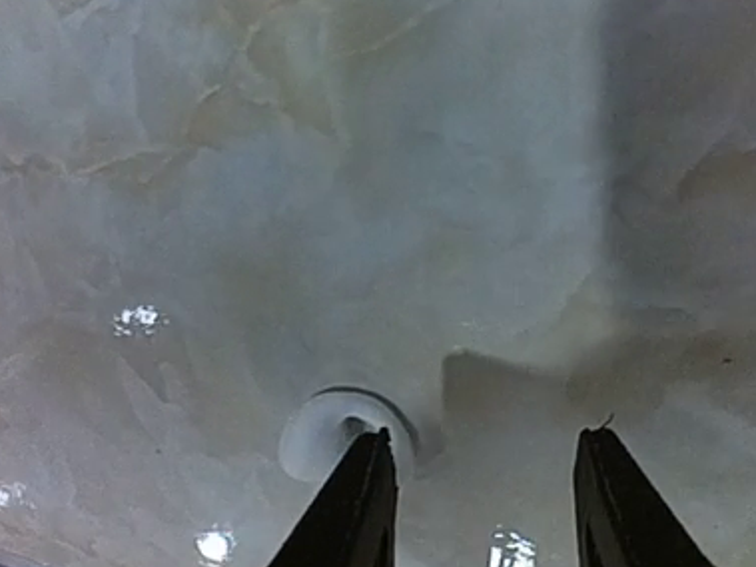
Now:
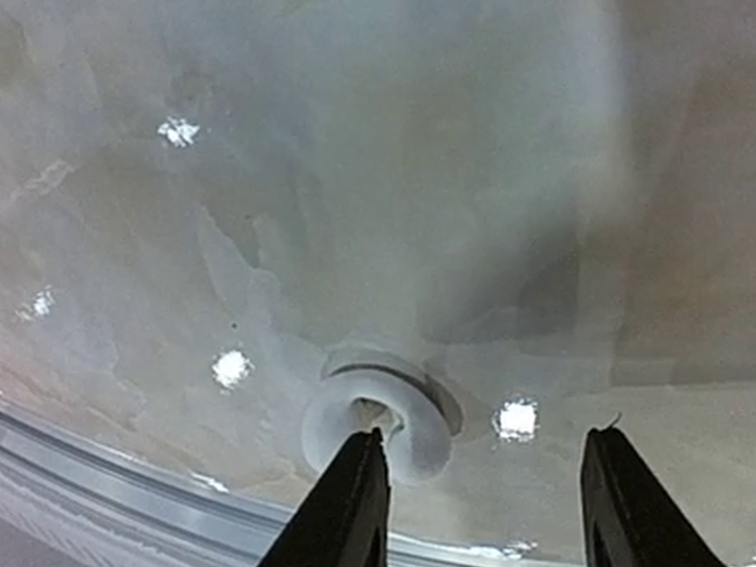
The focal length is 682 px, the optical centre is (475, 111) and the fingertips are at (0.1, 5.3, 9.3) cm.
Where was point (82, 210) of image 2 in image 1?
[37, 368]
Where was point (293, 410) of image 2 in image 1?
[213, 519]
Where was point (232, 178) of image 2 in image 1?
[141, 336]
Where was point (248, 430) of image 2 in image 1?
[182, 541]
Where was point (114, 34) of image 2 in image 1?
[49, 237]
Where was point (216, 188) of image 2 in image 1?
[130, 344]
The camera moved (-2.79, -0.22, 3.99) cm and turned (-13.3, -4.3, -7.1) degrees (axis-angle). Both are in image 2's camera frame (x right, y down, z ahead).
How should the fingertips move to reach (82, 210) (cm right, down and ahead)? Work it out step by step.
Match in image 1: (37, 368)
Lens distortion: too large to triangulate
Depth by eye: about 11.8 cm
Right of the camera: about -7.7 cm
Down from the camera: about 2.0 cm
Offset = (right, down, depth) - fingertips = (-7.7, 2.0, 11.8) - (0.1, 5.3, 9.3) = (-7.8, -3.3, 2.5) cm
Between the fingers? no
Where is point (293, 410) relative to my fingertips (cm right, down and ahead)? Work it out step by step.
Match in image 1: (213, 519)
Lens distortion: too large to triangulate
Depth by eye: about 12.8 cm
Right of the camera: about -3.8 cm
Down from the camera: about 6.2 cm
Offset = (right, down, depth) - fingertips = (-3.8, 6.2, 12.8) - (0.1, 5.3, 9.3) = (-3.9, 0.9, 3.5) cm
Between the fingers? no
